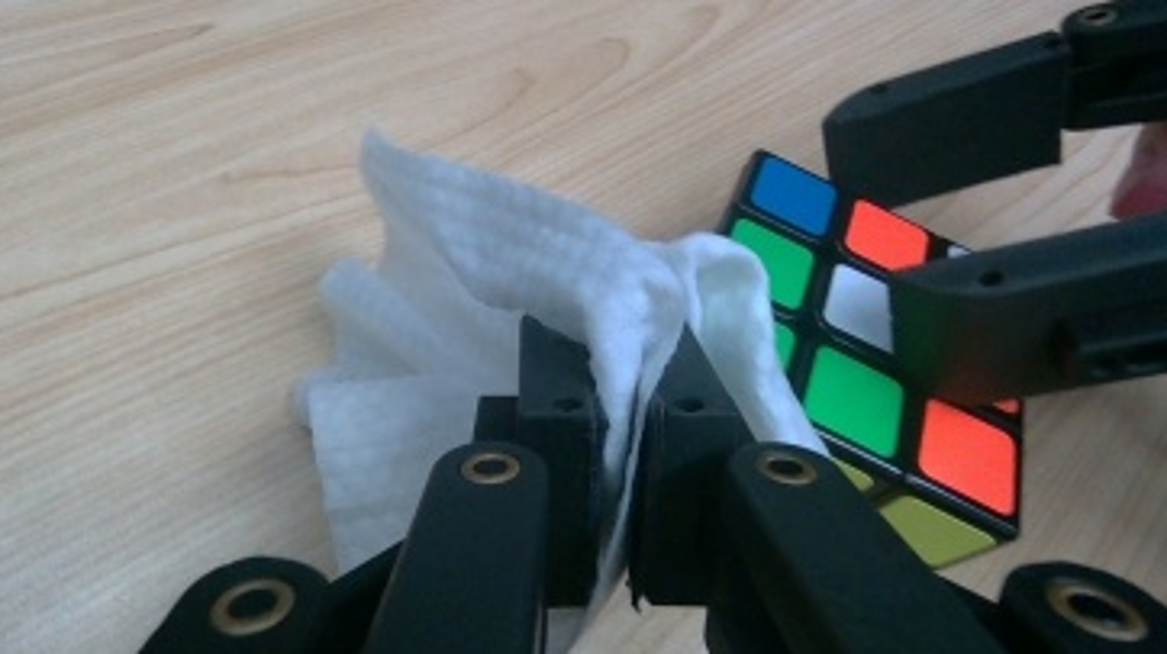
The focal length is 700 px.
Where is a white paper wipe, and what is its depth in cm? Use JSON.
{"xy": [501, 252], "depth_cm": 9.3}
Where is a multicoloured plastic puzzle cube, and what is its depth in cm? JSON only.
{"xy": [926, 452], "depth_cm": 10.0}
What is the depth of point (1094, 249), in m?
0.087
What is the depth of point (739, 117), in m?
0.228
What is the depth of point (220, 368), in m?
0.148
